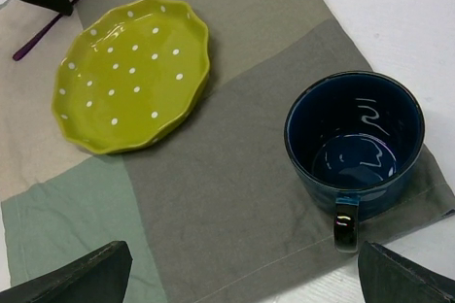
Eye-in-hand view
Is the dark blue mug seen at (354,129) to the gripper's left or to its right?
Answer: right
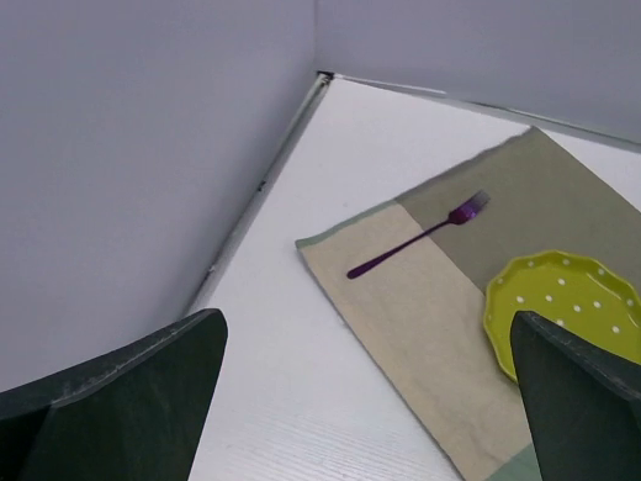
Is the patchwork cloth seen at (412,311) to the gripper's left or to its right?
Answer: right
